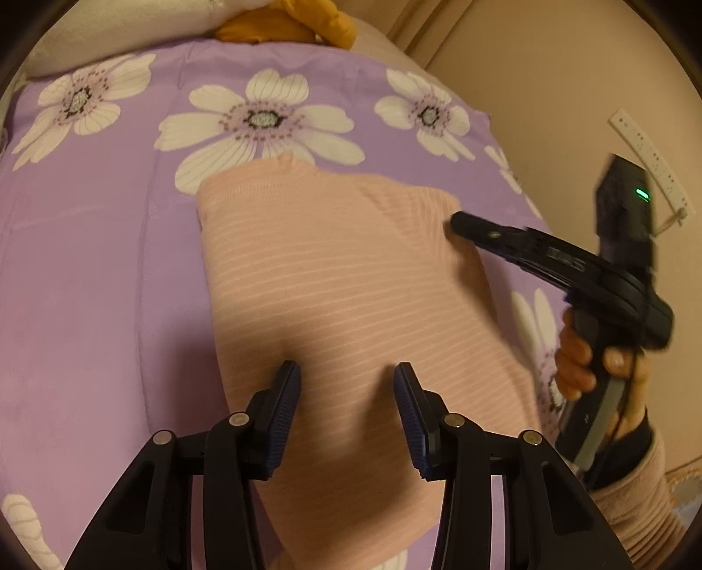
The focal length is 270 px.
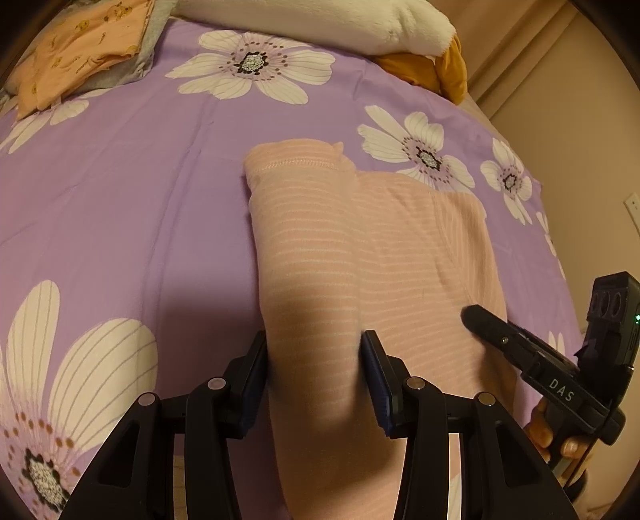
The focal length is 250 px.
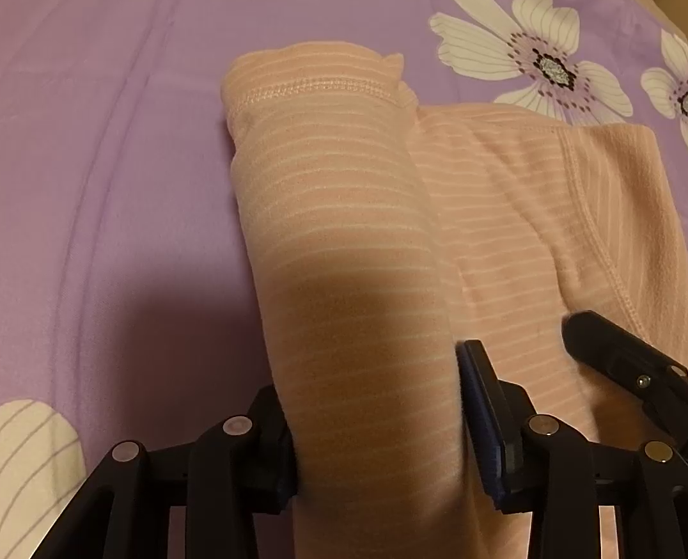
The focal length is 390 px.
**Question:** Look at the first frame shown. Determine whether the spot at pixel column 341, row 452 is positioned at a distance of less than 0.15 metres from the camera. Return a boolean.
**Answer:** true

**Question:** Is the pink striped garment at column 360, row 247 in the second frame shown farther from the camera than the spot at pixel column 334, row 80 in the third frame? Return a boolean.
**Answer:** true

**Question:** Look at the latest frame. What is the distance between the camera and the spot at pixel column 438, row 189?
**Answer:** 0.136 metres

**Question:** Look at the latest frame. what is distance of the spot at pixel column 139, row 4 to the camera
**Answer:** 0.167 metres

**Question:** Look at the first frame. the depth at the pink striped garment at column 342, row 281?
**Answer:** 0.132 metres

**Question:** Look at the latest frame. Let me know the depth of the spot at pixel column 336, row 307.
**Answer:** 0.085 metres

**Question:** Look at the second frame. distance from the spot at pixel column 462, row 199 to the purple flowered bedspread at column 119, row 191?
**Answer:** 0.278 metres

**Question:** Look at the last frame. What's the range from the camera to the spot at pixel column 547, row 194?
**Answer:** 0.146 metres

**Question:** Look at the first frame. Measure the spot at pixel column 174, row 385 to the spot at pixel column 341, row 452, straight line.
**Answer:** 0.091 metres

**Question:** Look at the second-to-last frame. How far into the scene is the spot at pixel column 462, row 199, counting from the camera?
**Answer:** 0.185 metres

